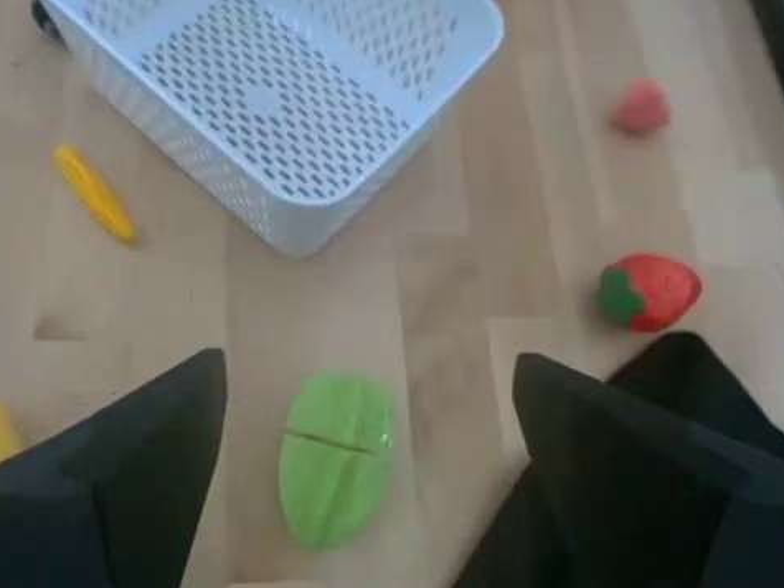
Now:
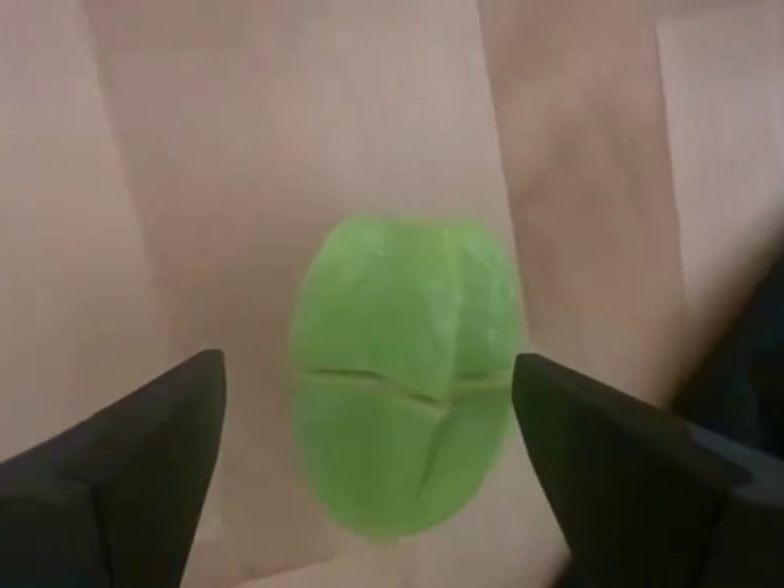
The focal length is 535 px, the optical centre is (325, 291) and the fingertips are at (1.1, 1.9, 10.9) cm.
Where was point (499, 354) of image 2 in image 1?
[387, 447]
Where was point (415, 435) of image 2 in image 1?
[333, 465]
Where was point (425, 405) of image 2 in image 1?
[338, 448]
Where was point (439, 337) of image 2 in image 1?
[348, 419]
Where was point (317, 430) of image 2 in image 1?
[287, 465]
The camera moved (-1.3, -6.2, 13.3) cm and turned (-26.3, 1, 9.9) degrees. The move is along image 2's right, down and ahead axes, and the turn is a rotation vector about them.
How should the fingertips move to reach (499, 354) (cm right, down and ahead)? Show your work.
In image 1: (387, 447)
Lens distortion: small
With the camera's turn undone = (387, 447) rotated by (26.3, -1, -9.9) degrees = (380, 185)
Shift in y = 185 - 354 = -169 px
Pixels from centre = 185 - 291 = -106 px
Depth = (focal length · move down - pixels from centre · move ahead) / shift = (535 · (-6.2) - (-106) · 13.3) / (-169) = (-3317 - (-1409.8)) / (-169) = -1907.2 / (-169) = 11.3 cm
Right of the camera = (x - centre x) · depth / focal length = (499 - 325) · 11.3 / 535 = 3.7 cm
Down from the camera = (y - centre y) · depth / focal length = (354 - 291) · 11.3 / 535 = 1.3 cm
From the fingertips = (right, down, depth) - fingertips = (3.7, 1.3, 11.3) - (1.1, 1.9, 10.9) = (2.6, -0.6, 0.4) cm
Between the fingers? maybe
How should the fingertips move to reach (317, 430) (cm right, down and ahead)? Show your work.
In image 1: (287, 465)
Lens distortion: small
With the camera's turn undone = (287, 465) rotated by (26.3, -1, -9.9) degrees = (288, 219)
Shift in y = 219 - 430 = -211 px
Pixels from centre = 219 - 291 = -72 px
Depth = (focal length · move down - pixels from centre · move ahead) / shift = (535 · (-6.2) - (-72) · 13.3) / (-211) = (-3317 - (-957.6)) / (-211) = -2359.4 / (-211) = 11.2 cm
Right of the camera = (x - centre x) · depth / focal length = (317 - 325) · 11.2 / 535 = -0.2 cm
Down from the camera = (y - centre y) · depth / focal length = (430 - 291) · 11.2 / 535 = 2.9 cm
From the fingertips = (right, down, depth) - fingertips = (-0.2, 2.9, 11.2) - (1.1, 1.9, 10.9) = (-1.3, 1.0, 0.3) cm
Between the fingers? maybe
